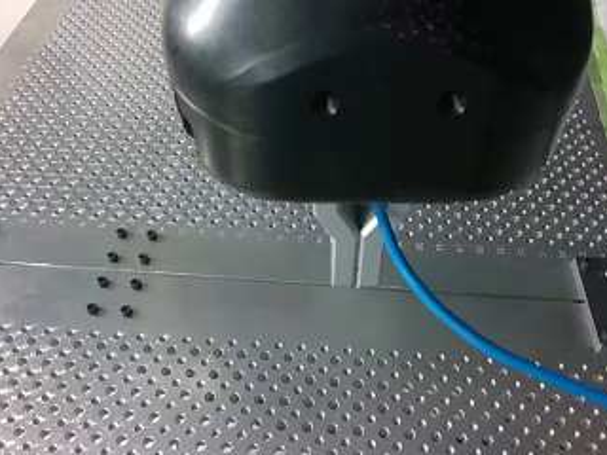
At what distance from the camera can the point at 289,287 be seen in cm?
53.7

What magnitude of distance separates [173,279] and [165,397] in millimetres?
118

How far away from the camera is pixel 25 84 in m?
0.74

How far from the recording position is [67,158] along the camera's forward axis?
25.70 inches

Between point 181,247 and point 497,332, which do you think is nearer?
point 497,332

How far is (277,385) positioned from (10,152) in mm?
419

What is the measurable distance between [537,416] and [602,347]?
0.10m

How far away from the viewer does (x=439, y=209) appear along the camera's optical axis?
1.986 ft

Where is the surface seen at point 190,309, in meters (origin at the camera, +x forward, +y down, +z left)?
(0.519, 0.074, 0.102)

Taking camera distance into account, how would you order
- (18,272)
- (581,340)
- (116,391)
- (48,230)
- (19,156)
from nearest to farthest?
(116,391)
(581,340)
(18,272)
(48,230)
(19,156)

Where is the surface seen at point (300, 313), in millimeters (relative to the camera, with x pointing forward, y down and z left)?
(516, 78, 3)

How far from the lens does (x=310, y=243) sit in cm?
57.3

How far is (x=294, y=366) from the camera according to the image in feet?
1.58

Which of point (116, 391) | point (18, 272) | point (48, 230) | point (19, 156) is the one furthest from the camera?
point (19, 156)

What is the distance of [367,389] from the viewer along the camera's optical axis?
46.7cm

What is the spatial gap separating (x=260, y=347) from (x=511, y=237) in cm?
27.8

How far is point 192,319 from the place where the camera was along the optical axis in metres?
0.51

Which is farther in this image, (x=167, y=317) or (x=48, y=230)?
(x=48, y=230)

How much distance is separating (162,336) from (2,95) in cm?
42.4

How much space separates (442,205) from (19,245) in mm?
427

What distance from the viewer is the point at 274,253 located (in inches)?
22.19

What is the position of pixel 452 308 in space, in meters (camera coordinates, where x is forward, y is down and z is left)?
(0.522, 0.074, -0.136)

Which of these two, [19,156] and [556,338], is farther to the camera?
[19,156]
